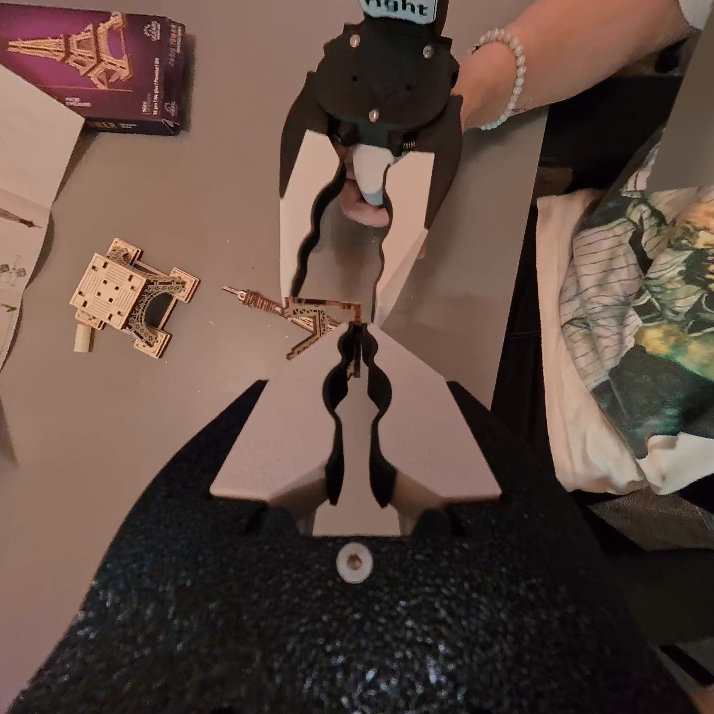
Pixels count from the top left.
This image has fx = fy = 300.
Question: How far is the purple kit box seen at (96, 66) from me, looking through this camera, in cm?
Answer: 26.1cm

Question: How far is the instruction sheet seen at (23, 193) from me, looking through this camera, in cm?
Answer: 26.2cm

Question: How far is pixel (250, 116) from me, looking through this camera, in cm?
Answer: 28.4cm

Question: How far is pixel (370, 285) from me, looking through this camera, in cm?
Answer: 29.1cm

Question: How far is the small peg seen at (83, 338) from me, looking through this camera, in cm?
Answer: 27.3cm

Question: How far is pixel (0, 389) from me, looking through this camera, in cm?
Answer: 27.8cm

